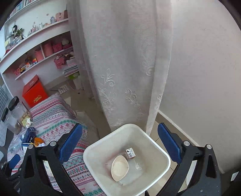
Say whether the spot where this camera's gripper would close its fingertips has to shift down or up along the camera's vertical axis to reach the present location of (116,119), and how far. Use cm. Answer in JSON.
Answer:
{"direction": "down", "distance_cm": 3.3}

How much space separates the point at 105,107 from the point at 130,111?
0.079m

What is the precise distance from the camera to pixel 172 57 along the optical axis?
327 mm

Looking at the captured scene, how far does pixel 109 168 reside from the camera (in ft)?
1.263

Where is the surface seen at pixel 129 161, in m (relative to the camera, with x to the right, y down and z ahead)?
(0.043, 0.318, 0.389)

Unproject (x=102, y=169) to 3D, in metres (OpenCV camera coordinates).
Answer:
(-0.085, 0.329, 0.330)

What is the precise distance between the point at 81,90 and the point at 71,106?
0.711 feet

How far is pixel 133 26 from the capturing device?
0.376ft

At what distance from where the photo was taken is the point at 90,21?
0.111 meters

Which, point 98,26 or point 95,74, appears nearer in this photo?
point 98,26

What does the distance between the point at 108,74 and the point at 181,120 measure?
462 millimetres

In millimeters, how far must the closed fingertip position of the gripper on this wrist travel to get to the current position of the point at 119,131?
198

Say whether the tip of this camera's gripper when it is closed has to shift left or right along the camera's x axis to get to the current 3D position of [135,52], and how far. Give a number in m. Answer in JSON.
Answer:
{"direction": "right", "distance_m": 0.025}

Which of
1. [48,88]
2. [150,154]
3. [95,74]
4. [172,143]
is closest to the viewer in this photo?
[172,143]

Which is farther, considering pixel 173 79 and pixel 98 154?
pixel 173 79

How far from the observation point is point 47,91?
0.977 meters

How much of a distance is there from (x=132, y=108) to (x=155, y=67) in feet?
0.471

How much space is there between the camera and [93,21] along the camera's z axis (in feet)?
0.362

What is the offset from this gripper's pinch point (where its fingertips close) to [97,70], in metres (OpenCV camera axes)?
(-0.049, -0.094, 0.052)

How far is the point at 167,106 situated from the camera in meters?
0.481

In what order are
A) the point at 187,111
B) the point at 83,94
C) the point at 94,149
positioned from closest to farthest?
the point at 94,149
the point at 187,111
the point at 83,94

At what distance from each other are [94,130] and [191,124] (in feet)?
1.897

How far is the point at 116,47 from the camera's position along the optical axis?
151 millimetres

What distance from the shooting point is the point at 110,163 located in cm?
41.4

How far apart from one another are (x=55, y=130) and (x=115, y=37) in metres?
0.401

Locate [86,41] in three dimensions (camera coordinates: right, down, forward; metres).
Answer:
(-0.064, -0.106, 0.141)

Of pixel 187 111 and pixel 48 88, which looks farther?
pixel 48 88
